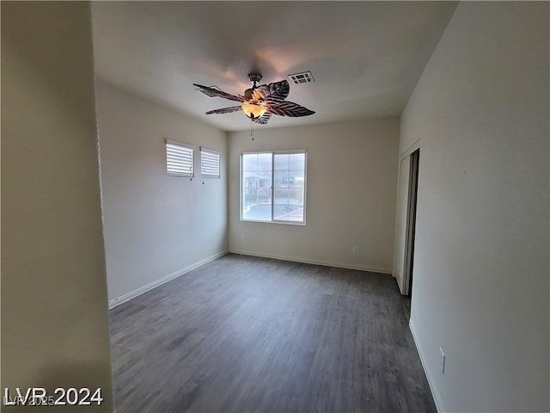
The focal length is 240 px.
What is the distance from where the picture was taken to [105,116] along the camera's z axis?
2.88 metres

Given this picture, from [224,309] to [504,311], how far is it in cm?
271

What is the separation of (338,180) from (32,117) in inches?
172

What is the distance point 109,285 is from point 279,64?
323cm

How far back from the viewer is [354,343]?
7.85ft

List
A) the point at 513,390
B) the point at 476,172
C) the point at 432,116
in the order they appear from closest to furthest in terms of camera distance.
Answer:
the point at 513,390 → the point at 476,172 → the point at 432,116

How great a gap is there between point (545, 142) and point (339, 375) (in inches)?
79.6

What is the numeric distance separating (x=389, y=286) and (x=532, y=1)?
3.60m

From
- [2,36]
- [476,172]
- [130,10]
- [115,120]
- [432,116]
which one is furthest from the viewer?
[115,120]

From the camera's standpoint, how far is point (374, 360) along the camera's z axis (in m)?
2.16

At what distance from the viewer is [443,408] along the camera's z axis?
5.20ft

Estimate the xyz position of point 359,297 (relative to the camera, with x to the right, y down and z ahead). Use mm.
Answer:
(1190, 1274, 3387)

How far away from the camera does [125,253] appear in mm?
3199

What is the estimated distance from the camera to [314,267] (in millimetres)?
4625

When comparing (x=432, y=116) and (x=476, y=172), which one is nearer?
(x=476, y=172)

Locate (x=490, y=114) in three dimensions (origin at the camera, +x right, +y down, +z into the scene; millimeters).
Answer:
(1049, -450, 1174)

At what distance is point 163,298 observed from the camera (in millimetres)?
3312

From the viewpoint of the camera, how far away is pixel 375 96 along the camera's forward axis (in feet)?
10.4

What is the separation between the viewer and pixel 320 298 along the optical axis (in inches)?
131

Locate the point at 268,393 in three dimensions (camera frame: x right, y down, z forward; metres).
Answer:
(-0.05, 1.40, 1.80)

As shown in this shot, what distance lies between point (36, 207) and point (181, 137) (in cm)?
388

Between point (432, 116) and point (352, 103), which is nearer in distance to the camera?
point (432, 116)

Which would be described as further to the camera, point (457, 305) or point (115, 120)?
point (115, 120)
